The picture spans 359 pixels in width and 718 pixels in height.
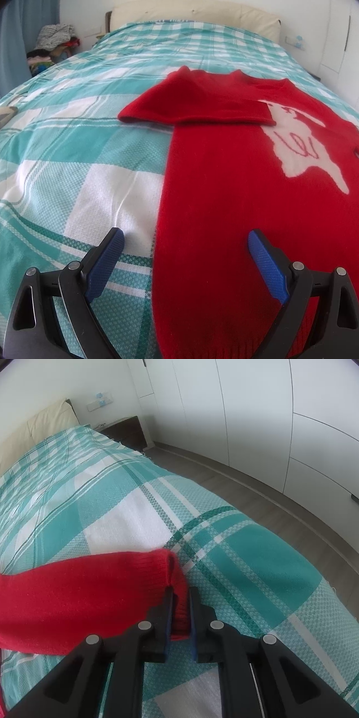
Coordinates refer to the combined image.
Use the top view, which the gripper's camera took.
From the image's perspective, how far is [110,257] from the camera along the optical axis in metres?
0.086

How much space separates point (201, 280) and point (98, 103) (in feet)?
0.965

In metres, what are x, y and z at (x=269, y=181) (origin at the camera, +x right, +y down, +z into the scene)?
(0.082, 0.002, 0.140)

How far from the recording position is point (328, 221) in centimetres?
10.7

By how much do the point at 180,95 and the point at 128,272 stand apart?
20.9cm

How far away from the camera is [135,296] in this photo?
8.4cm

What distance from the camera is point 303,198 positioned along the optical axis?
0.125 metres

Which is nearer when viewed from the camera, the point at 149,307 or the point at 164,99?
the point at 149,307

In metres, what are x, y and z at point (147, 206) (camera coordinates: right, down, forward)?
(-0.024, 0.021, 0.127)

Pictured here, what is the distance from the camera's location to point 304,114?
24.5cm

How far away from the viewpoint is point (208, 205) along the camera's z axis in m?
0.124

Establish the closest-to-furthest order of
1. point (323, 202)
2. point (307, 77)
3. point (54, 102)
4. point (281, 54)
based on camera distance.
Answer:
point (323, 202) < point (54, 102) < point (307, 77) < point (281, 54)

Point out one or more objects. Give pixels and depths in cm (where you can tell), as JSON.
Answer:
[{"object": "cream headboard", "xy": [195, 14]}, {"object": "red knitted sweater", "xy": [228, 207], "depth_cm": 12.3}, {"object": "blue curtain", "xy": [4, 55]}]

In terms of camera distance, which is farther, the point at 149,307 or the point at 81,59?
the point at 81,59

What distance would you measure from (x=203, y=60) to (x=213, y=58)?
0.399 feet

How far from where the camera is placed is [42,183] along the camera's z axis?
0.457 ft

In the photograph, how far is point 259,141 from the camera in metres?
0.182

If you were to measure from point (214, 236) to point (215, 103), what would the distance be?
195mm
